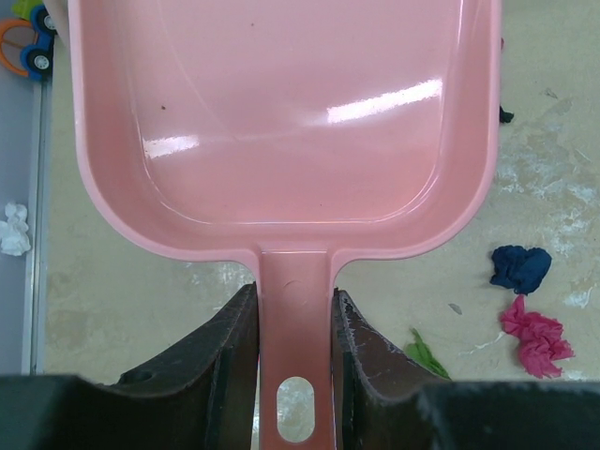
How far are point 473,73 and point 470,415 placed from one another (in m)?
0.138

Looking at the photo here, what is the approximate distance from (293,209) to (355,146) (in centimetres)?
3.5

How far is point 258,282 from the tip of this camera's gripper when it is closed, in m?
0.018

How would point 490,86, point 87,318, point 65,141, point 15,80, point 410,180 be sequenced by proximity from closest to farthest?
point 490,86 < point 410,180 < point 87,318 < point 65,141 < point 15,80

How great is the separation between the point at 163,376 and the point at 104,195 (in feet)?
0.281

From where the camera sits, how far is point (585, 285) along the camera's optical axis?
0.360 m

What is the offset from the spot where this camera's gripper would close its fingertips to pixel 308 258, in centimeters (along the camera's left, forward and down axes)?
(-0.4, -1.0, -1.4)

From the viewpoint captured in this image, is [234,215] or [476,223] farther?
[476,223]

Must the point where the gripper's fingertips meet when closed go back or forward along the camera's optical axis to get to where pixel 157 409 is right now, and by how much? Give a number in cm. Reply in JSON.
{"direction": "back", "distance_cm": 10.2}

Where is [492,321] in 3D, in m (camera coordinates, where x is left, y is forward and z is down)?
(-0.182, 0.369, 0.091)

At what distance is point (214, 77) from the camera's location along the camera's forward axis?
0.507 ft

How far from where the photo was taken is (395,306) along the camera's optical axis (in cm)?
38.7

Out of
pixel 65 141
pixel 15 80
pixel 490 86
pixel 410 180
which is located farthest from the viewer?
pixel 15 80

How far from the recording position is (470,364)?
367 mm

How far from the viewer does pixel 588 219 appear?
0.369 m

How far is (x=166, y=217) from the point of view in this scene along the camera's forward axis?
0.159m

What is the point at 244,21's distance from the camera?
0.150m

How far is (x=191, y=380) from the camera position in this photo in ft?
0.223

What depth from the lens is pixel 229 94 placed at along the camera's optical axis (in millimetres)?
156

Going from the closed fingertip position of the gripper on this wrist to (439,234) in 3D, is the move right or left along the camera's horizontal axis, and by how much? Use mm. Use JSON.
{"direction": "right", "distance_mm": 48}

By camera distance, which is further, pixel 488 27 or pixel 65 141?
pixel 65 141

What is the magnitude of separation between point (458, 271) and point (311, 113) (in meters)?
0.284

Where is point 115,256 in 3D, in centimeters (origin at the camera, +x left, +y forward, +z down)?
(20.0, 44.6, 3.4)

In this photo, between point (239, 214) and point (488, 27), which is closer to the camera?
point (488, 27)

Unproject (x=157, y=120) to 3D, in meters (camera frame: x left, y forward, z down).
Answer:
(0.055, 0.158, -0.040)

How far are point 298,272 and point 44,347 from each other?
431 millimetres

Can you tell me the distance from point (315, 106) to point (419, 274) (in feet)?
0.896
